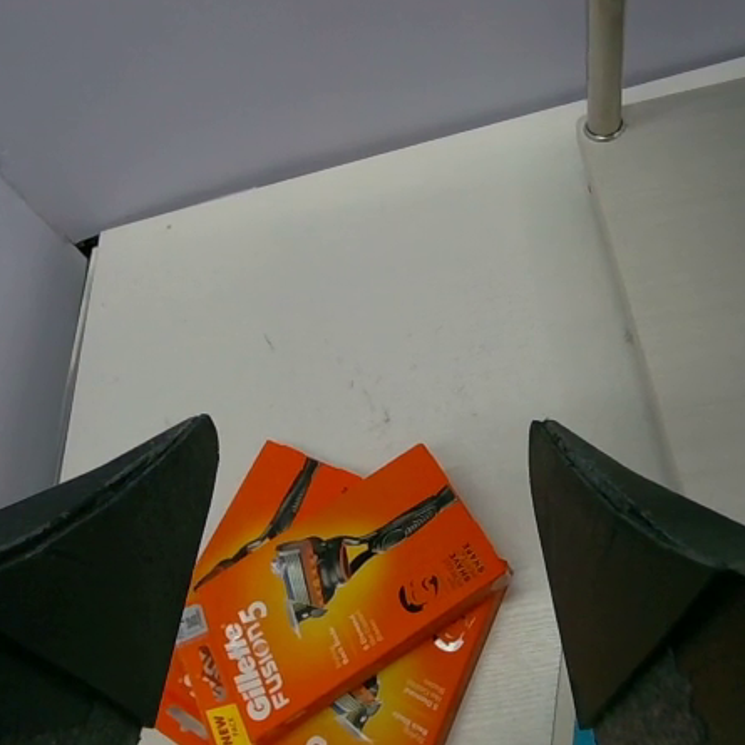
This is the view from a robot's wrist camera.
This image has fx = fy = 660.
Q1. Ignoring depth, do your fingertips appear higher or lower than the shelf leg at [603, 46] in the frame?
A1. lower

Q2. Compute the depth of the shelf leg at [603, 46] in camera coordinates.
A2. 43.0 cm

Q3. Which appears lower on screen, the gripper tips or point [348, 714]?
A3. point [348, 714]

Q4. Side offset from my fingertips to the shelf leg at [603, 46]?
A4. right 13.6 cm

